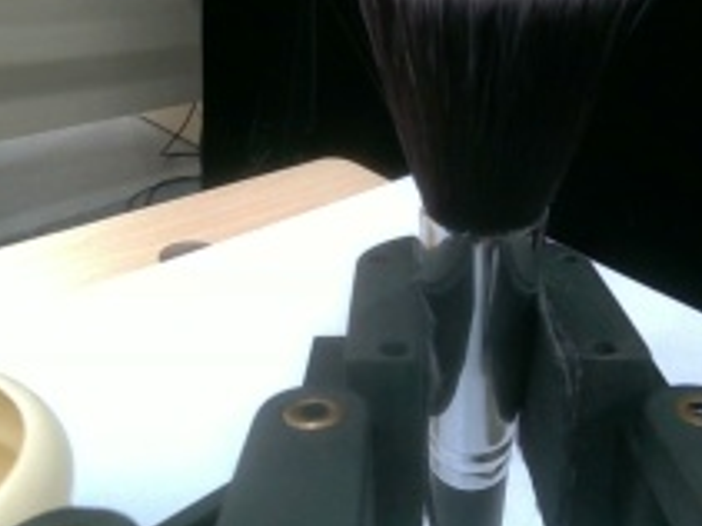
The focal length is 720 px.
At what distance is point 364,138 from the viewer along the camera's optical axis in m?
1.496

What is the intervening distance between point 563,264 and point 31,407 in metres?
0.201

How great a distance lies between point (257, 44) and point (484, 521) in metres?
1.431

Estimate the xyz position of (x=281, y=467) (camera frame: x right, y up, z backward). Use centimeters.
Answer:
(-0.6, -1.8, -6.3)

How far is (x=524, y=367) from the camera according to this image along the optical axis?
9.1 centimetres

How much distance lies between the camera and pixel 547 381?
8.2 cm

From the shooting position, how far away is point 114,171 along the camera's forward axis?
2021 millimetres

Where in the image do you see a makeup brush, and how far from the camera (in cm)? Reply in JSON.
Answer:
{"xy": [500, 38], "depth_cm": 7.0}

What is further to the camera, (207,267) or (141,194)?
(141,194)

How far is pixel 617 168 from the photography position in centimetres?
113.1

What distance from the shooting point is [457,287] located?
85mm

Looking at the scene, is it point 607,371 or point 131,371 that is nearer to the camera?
point 607,371

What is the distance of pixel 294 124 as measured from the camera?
5.222 feet

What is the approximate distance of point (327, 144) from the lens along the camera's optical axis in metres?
1.579

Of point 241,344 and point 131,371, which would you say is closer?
point 131,371

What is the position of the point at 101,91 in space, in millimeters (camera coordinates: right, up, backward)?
(-581, 402, -1726)

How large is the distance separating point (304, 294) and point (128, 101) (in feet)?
4.783

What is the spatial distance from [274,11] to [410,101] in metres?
1.437
